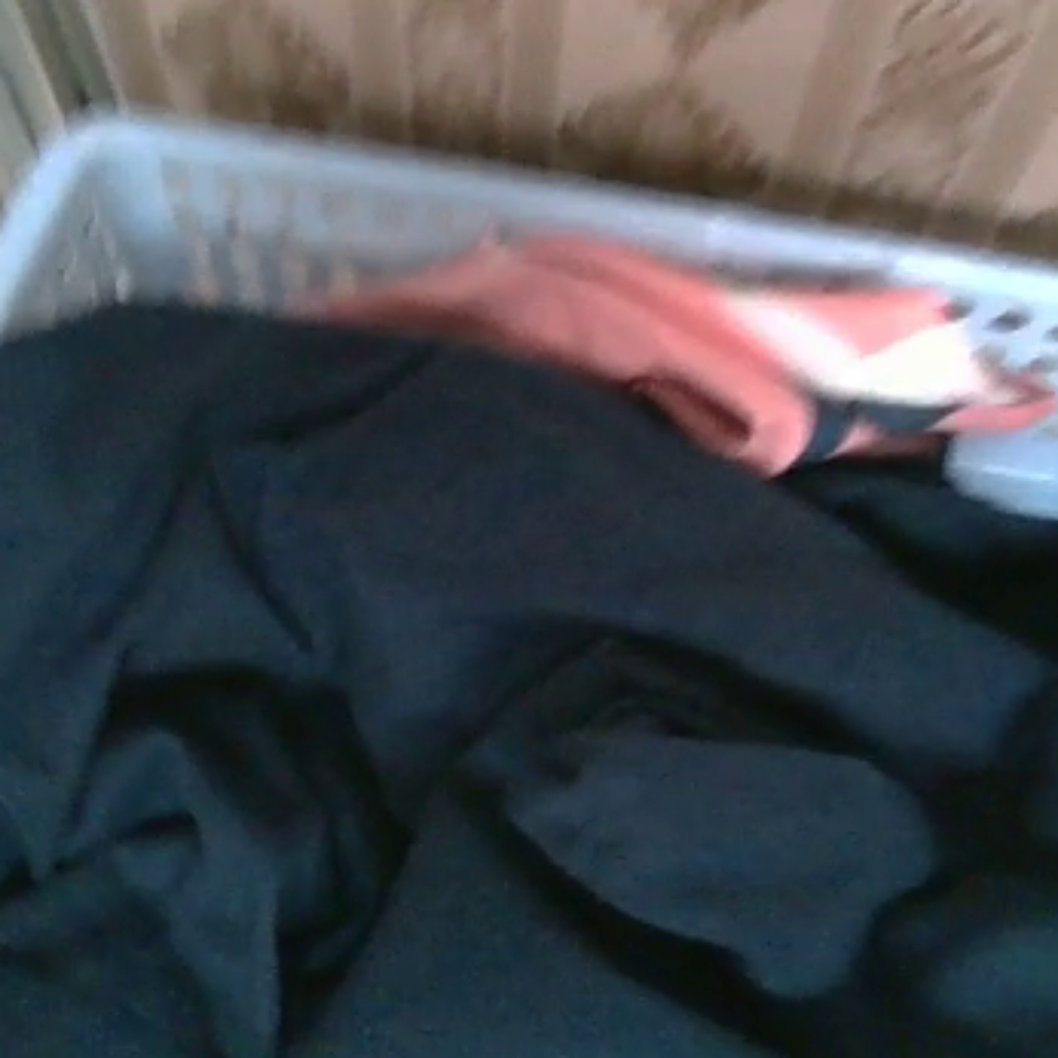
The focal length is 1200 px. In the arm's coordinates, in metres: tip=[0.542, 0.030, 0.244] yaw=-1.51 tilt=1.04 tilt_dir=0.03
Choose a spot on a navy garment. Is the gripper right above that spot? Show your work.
Navy garment: pixel (408, 655)
Going straight down, the gripper lands at: (475, 1010)
Error right in the picture ≈ -0.013 m
Error up in the picture ≈ 0.065 m
Picture right, in the arm's axes = (cos(yaw), sin(yaw)) = (cos(-1.51), sin(-1.51)) = (0.061, -0.998)
Picture up, in the arm's axes = (-sin(yaw), cos(yaw)) = (0.998, 0.061)
Move = error right × picture right + error up × picture up = -0.013 × (0.061, -0.998) + 0.065 × (0.998, 0.061) = (0.064, 0.017) m
New position = tip + move = (0.542, 0.030) + (0.064, 0.017) = (0.606, 0.047) m
Distance to move = √(0.064² + 0.017²) = 0.066 m
Lined up (within 0.02 m)? 0.066 ≥ 0.02, so no
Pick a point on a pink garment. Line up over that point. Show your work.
Pink garment: pixel (561, 304)
Going straight down, the gripper lands at: (475, 1010)
Error right in the picture ≈ 0.023 m
Error up in the picture ≈ 0.156 m
Picture right, in the arm's axes = (cos(yaw), sin(yaw)) = (cos(-1.51), sin(-1.51)) = (0.061, -0.998)
Picture up, in the arm's axes = (-sin(yaw), cos(yaw)) = (0.998, 0.061)
Move = error right × picture right + error up × picture up = 0.023 × (0.061, -0.998) + 0.156 × (0.998, 0.061) = (0.157, -0.013) m
New position = tip + move = (0.542, 0.030) + (0.157, -0.013) = (0.699, 0.017) m
Distance to move = √(0.157² + (-0.013)²) = 0.158 m
Lined up to begin with (within 0.02 m)? 0.158 ≥ 0.02, so no
